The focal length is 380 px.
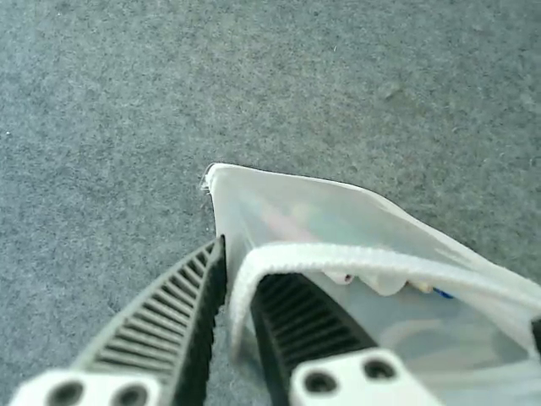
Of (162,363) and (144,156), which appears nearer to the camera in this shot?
(162,363)

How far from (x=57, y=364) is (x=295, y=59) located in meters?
0.27

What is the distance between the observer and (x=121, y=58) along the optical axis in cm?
28.9

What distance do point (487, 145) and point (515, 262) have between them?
88mm

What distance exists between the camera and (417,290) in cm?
26.0

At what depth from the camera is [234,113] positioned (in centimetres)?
28.3

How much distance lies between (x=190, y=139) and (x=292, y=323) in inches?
8.18

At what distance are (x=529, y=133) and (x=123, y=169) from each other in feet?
0.99

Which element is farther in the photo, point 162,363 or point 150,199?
point 150,199

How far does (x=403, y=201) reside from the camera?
27.6 centimetres

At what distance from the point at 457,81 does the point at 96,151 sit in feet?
0.90

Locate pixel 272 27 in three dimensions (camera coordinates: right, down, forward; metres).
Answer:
(0.002, -0.141, 0.302)

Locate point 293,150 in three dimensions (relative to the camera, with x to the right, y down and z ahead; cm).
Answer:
(1.8, -4.0, 27.9)

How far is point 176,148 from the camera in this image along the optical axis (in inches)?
10.81

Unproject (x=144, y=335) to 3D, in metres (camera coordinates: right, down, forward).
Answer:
(-0.029, 0.030, 0.088)

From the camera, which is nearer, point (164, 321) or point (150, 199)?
point (164, 321)

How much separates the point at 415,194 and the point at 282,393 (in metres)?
0.23

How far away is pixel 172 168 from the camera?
0.889ft

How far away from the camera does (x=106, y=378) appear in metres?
0.07

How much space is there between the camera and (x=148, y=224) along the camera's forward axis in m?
0.26

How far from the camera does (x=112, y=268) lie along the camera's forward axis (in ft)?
0.83
